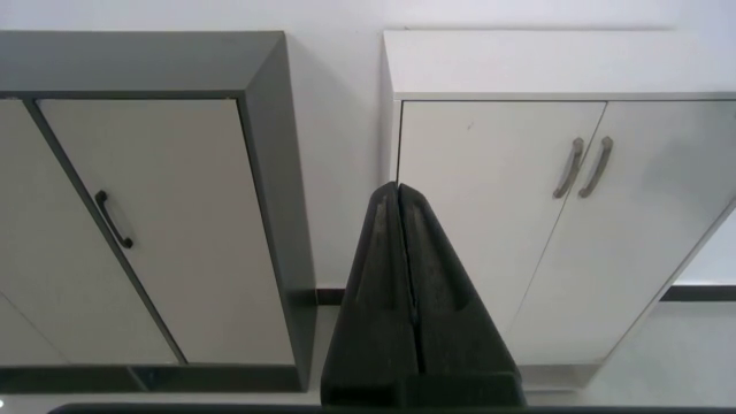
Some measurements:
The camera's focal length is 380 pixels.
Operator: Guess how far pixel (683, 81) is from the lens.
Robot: Relative to the camera, pixel (683, 81) sits at a depth of 46.0 centimetres.
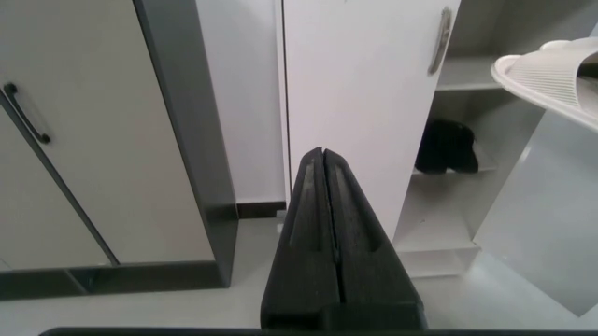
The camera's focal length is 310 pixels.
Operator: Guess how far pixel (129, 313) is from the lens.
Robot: Relative to the camera, pixel (129, 313) sits at a depth of 79.8 centimetres.
